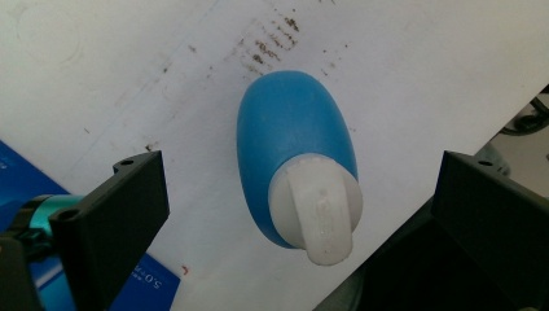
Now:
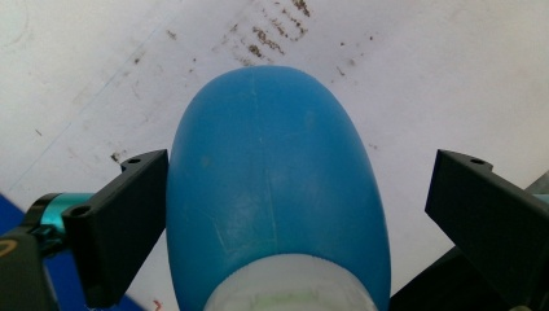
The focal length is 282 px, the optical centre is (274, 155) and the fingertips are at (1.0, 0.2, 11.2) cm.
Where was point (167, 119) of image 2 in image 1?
[190, 116]
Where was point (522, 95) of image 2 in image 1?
[463, 84]
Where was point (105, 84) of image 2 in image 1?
[140, 90]
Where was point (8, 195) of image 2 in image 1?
[62, 183]
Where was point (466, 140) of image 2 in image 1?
[424, 120]
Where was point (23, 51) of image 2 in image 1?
[75, 66]
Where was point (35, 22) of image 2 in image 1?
[85, 43]
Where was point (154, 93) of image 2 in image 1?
[180, 95]
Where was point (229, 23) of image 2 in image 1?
[237, 39]
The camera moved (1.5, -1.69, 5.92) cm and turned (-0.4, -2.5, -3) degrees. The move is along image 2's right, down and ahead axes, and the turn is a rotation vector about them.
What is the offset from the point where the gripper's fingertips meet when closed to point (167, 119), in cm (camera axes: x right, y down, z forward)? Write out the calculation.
Same point in image 1: (190, 116)
Lens distortion: small
Corrected for the turn = (190, 116) rotated by (0.4, 2.5, 3) degrees = (205, 110)
Parallax in x = 205 - 167 = 38 px
Pixels from centre = 205 - 274 = -69 px
Depth = (focal length × move right - pixels from centre × move ahead) / parallax = (282 × 1.5 - (-69) × 5.92) / 38 = (423 - (-408.48)) / 38 = 831.48 / 38 = 21.9 cm
Right of the camera = (x - centre x) × depth / focal length = (167 - 274) × 21.9 / 282 = -8.3 cm
Down from the camera = (y - centre y) × depth / focal length = (119 - 155) × 21.9 / 282 = -2.8 cm
From the fingertips = (right, down, depth) - fingertips = (-8.3, -2.8, 21.9) - (1.0, 0.2, 11.2) = (-9.3, -3.0, 10.7) cm
Would closing now pinch that exact spot? no
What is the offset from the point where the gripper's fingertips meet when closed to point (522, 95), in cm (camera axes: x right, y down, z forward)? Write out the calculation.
Same point in image 1: (463, 84)
Lens distortion: small
Corrected for the turn = (463, 84) rotated by (0.4, 2.5, 3) degrees = (485, 90)
Parallax in x = 485 - 522 = -37 px
Pixels from centre = 485 - 274 = 211 px
Depth = (focal length × move right - pixels from centre × move ahead) / parallax = (282 × 1.5 - 211 × 5.92) / (-37) = (423 - 1249.12) / (-37) = -826.12 / (-37) = 22.3 cm
Right of the camera ≈ 19.8 cm
Down from the camera ≈ -4.9 cm
From the fingertips = (right, down, depth) - fingertips = (19.8, -4.9, 22.3) - (1.0, 0.2, 11.2) = (18.8, -5.1, 11.1) cm
Would closing now pinch that exact spot? no
